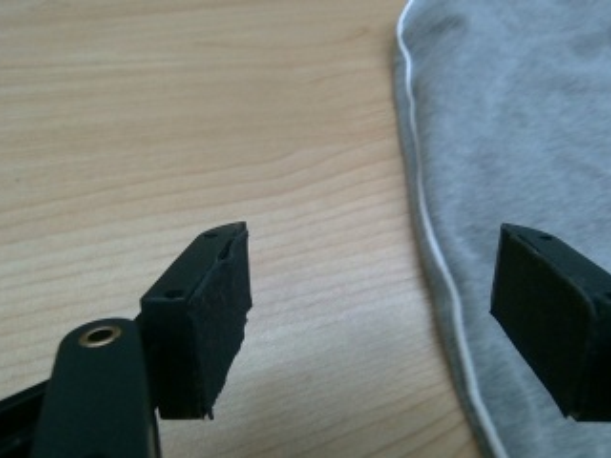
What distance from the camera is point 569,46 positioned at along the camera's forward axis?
0.20 meters

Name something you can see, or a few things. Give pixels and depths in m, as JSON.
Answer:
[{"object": "garment", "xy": [575, 123], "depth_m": 0.180}]

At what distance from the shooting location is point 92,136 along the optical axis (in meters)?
0.18

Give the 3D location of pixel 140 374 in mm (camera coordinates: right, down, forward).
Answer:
(-23, 20, 59)

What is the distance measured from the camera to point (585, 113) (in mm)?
183

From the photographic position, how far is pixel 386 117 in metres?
0.20

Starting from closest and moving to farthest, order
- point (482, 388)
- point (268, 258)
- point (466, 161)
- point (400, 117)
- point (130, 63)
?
point (482, 388), point (268, 258), point (466, 161), point (400, 117), point (130, 63)

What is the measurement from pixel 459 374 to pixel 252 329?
6.6 cm

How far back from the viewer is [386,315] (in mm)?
136

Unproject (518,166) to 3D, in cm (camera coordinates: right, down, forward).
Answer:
(8.9, -2.6, 16.7)

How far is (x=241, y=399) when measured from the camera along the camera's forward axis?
0.12 meters

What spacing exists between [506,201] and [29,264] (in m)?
0.18

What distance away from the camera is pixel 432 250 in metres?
0.15

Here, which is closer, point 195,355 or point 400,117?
point 195,355

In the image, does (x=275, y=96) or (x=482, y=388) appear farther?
(x=275, y=96)

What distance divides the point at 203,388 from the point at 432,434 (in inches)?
2.95

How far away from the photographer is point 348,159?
17.8 cm

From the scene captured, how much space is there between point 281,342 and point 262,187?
0.07 m
